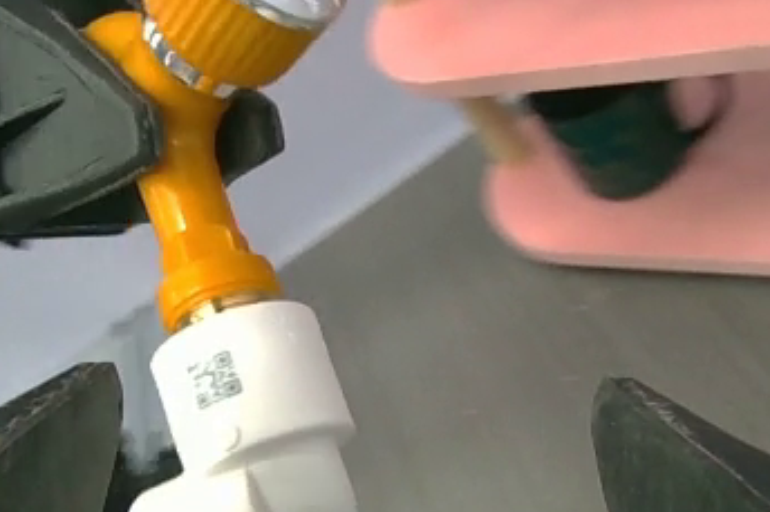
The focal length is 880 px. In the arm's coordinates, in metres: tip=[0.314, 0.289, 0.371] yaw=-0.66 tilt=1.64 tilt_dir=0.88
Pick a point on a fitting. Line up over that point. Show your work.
Fitting: at (242, 481)
Going straight down, the gripper lands: below the image
Offset right in the image: about -0.031 m
Offset up in the image: about 0.000 m
Image right, in the arm's axes = (cos(yaw), sin(yaw)) = (cos(-0.66), sin(-0.66)) = (0.790, -0.613)
Image up, in the arm's axes = (-sin(yaw), cos(yaw)) = (0.613, 0.790)
Move = offset right * image right + offset up * image up = -0.031 * (0.790, -0.613) + 0.000 * (0.613, 0.790) = (-0.024, 0.019) m
New position = tip + move = (0.314, 0.289) + (-0.024, 0.019) = (0.290, 0.308) m
Length of the move = sqrt((-0.024)^2 + 0.019^2) = 0.031 m
Lined up before the move (within 0.02 m)? 0.031 >= 0.02, so no
